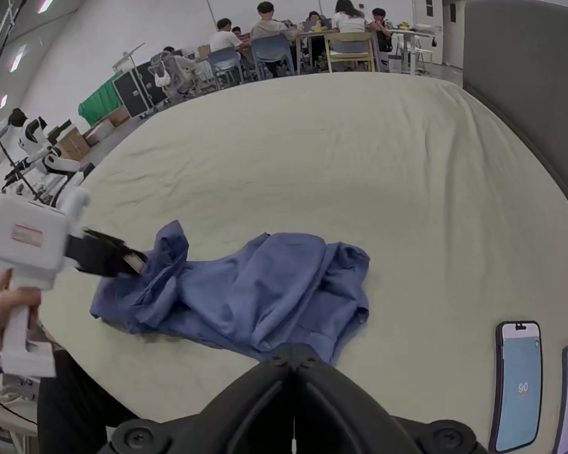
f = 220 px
Which is farther out, the surface at 294,302 or the surface at 479,202?

surface at 479,202

Which is farther out, the surface at 477,366 or the surface at 410,92?

surface at 410,92

Which is farther out, the surface at 319,80 or the surface at 112,227?

surface at 319,80

Calculate the distance from the surface at 319,80 to the surface at 410,92. I need it in inches. Just the number.

17.5

Now find how far the surface at 479,202 is from the surface at 477,366. I need it in inches. Just the number.

10.7

